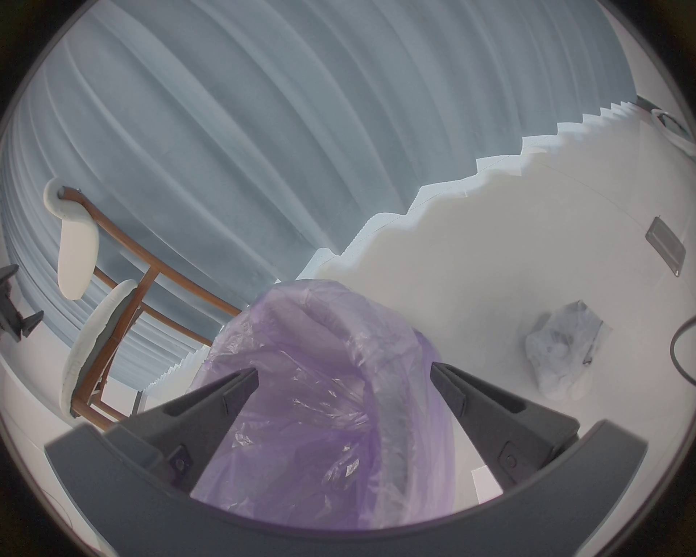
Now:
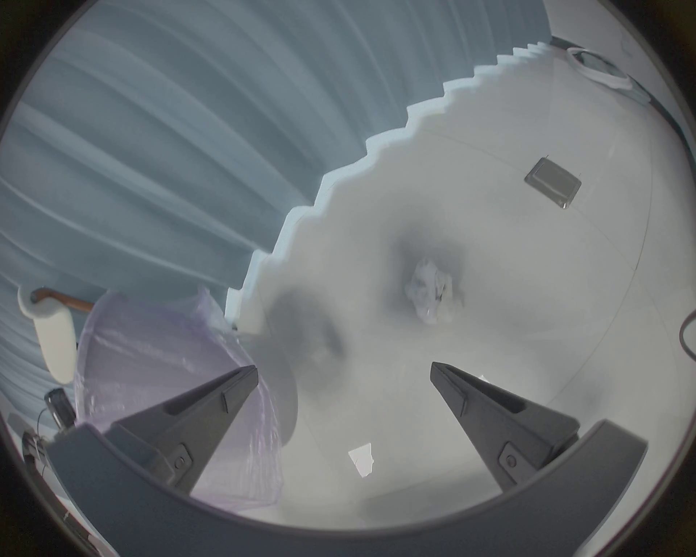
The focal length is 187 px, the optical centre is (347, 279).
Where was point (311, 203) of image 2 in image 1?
[403, 213]
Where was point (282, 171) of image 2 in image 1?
[384, 162]
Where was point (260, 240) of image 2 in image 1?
[333, 237]
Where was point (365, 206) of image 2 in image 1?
[473, 227]
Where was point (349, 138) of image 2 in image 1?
[462, 150]
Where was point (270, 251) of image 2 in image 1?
[338, 254]
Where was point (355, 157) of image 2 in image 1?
[463, 174]
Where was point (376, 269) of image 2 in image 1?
[484, 307]
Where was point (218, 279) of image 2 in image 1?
[269, 264]
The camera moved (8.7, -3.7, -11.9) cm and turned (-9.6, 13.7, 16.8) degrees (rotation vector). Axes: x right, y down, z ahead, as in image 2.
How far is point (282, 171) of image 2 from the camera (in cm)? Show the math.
Match in image 1: (384, 162)
Lens distortion: too large to triangulate
Depth ≈ 45.3 cm
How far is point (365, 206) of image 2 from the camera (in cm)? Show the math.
Match in image 1: (473, 227)
Lens distortion: too large to triangulate
Depth ≈ 50.0 cm
